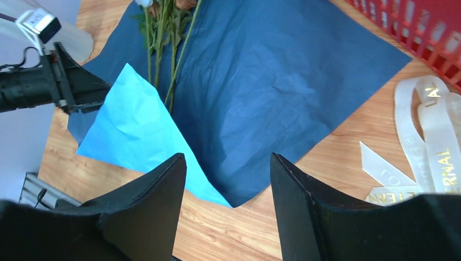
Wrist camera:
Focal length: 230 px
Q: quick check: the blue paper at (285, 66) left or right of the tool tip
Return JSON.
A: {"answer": "right"}
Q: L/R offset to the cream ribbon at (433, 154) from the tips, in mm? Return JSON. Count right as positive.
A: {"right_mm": 216}
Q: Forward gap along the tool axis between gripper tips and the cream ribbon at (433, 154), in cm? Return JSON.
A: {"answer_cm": 5.1}
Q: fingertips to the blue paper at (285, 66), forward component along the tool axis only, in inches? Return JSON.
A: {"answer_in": 8.3}
